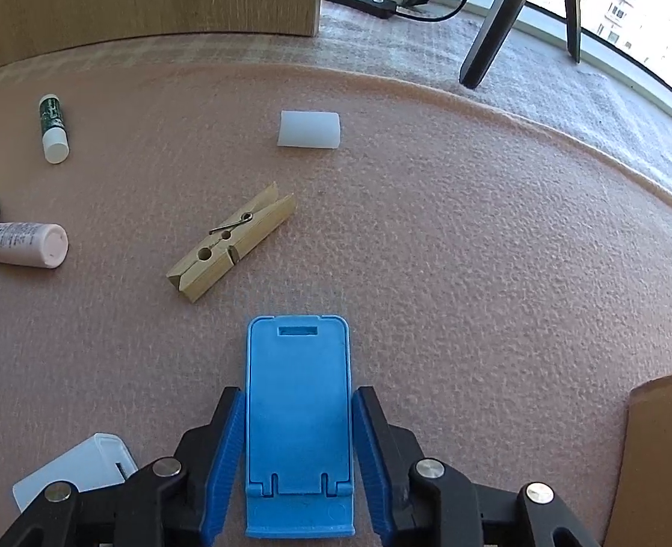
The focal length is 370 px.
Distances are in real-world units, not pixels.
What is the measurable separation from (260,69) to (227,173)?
89 millimetres

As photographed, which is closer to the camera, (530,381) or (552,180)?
(530,381)

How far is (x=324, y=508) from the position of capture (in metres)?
0.10

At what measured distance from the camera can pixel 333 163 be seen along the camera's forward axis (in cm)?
17.2

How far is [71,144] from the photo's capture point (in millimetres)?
174

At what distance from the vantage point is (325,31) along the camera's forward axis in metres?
0.24

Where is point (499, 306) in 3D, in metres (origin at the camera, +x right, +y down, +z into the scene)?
(0.069, 0.013, 0.146)

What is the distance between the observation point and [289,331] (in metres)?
0.12

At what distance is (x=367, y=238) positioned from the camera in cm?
15.5

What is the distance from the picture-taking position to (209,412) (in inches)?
4.70

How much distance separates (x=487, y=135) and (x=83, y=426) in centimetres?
24.6

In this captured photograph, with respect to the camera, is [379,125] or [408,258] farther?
[379,125]

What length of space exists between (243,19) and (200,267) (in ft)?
0.69

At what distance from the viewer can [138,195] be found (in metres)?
0.16

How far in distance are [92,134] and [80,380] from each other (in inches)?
5.85

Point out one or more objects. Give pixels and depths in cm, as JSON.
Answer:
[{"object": "small white cap", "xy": [309, 130], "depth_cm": 16.8}, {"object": "blue folding phone stand", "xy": [298, 414], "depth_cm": 10.8}]

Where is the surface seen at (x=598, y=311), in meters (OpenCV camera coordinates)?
(0.131, 0.016, 0.150)

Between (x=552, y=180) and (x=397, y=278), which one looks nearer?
(x=397, y=278)
